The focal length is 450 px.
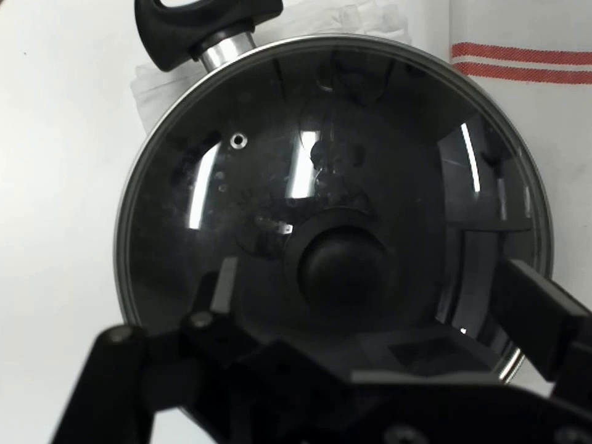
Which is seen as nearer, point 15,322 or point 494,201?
point 494,201

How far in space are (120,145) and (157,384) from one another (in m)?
0.299

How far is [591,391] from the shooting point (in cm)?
8.8

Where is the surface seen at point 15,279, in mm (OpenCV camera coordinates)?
(-236, 49, 374)

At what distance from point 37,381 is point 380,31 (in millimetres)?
407

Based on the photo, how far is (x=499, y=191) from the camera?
0.851ft

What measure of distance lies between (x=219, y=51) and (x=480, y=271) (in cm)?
19.8

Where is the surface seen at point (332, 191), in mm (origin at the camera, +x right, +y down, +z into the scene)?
(19, -17, 247)

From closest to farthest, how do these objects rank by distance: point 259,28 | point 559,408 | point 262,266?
point 559,408 → point 262,266 → point 259,28

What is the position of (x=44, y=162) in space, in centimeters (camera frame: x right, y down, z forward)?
(-20.7, -4.9, 36.6)

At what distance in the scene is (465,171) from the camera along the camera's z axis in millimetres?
265

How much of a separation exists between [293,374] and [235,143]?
0.608 feet

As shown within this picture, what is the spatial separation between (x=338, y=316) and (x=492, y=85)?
250 millimetres

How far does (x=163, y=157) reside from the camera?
0.859ft

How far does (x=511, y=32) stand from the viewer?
0.360 m

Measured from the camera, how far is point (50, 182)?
36.7 cm

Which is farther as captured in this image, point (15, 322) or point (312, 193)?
point (15, 322)

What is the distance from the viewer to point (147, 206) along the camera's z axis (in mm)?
265

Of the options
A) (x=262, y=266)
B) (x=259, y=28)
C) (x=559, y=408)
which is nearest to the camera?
(x=559, y=408)

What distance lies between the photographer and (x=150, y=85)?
14.02 inches

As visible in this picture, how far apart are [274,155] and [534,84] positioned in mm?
243

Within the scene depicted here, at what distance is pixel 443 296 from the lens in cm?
27.1

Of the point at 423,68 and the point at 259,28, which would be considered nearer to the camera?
the point at 423,68
